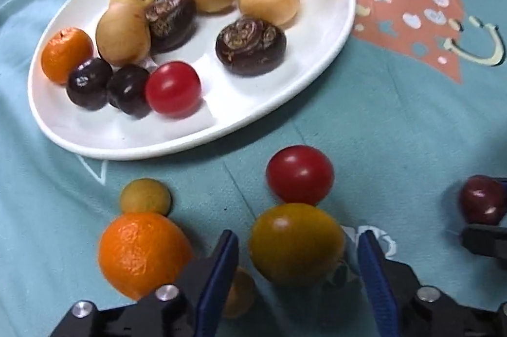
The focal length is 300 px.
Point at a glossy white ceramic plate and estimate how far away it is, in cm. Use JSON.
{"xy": [106, 133], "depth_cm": 15.5}
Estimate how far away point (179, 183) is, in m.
0.156
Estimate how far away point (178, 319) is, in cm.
6.9
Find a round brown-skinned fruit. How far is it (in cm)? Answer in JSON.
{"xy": [249, 45], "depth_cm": 16.1}
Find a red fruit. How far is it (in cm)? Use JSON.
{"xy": [300, 175], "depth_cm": 13.6}
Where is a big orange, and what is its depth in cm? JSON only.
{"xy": [144, 249], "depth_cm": 10.7}
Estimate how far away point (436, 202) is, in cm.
15.7
